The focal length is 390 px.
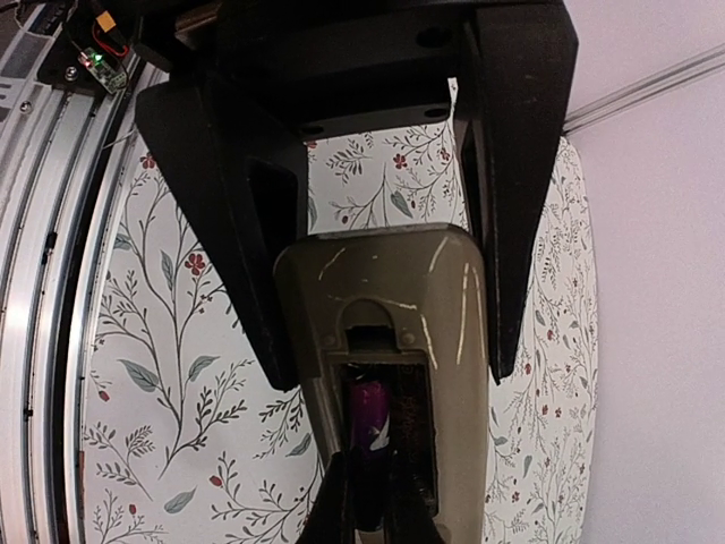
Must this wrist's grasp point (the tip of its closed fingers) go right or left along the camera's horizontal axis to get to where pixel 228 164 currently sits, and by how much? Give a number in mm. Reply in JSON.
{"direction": "left", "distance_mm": 29}

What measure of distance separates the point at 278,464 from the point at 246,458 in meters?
0.027

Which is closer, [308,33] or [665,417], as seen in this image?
[308,33]

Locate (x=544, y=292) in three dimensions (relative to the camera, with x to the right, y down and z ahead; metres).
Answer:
(0.256, 0.034, 0.508)

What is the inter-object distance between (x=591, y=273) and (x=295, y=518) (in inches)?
23.93

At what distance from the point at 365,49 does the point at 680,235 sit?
66.6cm

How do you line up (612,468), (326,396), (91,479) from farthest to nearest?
(612,468) > (91,479) > (326,396)

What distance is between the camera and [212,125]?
0.226 feet

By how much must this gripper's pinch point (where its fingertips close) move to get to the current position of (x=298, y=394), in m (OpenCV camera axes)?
(-0.054, 0.049, 0.204)

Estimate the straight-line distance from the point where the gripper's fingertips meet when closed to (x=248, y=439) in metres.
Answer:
0.211

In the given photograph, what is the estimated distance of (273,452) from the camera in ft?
0.906

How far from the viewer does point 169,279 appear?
26.1cm

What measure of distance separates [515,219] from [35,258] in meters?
0.297

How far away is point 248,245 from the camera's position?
0.266 feet

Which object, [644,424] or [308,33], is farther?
[644,424]

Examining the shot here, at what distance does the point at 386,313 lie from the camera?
0.078m

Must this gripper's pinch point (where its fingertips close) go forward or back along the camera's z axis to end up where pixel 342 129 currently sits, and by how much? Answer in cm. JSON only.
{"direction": "forward", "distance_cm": 2.4}

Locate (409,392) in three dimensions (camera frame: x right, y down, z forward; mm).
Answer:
(11, 29, 87)

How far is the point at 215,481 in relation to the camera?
0.810 feet

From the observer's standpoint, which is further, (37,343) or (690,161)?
(690,161)

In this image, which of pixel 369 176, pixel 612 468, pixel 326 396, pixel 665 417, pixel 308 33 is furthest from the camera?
pixel 612 468

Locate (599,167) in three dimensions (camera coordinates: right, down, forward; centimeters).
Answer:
(46.0, -19.9, 64.0)

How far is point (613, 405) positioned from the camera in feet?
1.760

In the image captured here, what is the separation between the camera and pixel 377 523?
8.5 cm

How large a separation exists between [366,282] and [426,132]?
0.402 metres

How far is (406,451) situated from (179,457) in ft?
0.743

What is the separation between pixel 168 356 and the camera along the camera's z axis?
0.250 m
